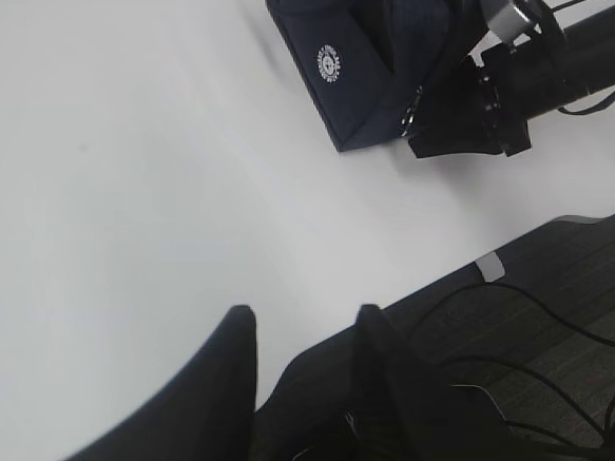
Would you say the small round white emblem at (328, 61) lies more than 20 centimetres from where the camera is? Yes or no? Yes
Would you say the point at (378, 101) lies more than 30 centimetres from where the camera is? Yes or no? Yes
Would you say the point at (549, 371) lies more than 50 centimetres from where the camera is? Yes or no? Yes
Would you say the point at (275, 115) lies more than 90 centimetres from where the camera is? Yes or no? No
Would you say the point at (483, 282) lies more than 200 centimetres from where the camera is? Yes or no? No
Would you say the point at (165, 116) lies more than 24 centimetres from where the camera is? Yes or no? Yes
